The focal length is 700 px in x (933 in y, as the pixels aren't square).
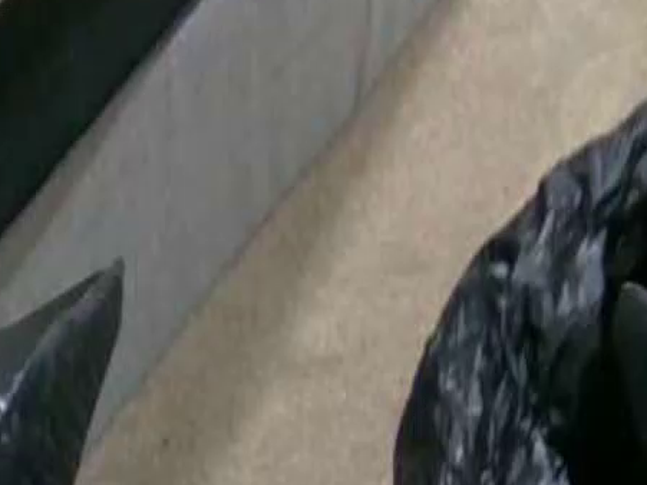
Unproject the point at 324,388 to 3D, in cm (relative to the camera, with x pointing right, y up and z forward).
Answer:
(0.1, -7.4, 46.8)

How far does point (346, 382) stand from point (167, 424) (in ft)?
0.40

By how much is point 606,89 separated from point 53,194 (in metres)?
0.46

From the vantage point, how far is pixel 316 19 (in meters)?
0.45

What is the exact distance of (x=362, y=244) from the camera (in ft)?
1.72

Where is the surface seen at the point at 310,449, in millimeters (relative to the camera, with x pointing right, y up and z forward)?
(-9, -100, 446)

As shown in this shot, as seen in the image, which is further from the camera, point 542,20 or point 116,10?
point 542,20

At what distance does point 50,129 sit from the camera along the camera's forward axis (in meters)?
0.29

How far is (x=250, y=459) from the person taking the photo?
44.6cm

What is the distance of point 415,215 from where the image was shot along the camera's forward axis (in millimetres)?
533

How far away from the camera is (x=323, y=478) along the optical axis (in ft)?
1.43

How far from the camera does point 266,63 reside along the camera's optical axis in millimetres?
416

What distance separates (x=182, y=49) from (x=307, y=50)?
124mm

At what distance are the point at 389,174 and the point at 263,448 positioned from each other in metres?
0.20

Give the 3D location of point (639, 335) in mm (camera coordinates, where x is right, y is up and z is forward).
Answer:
(57, -13, 126)

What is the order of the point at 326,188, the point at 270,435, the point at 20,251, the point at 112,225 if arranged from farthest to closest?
the point at 326,188 > the point at 270,435 > the point at 112,225 > the point at 20,251

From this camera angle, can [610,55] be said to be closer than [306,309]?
No

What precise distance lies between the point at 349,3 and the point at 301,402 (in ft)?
0.67

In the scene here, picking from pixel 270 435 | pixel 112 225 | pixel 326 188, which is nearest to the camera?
pixel 112 225

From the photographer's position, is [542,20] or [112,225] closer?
[112,225]

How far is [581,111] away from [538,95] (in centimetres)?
3.6

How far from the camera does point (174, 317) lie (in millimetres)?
423

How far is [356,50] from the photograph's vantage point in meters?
0.52
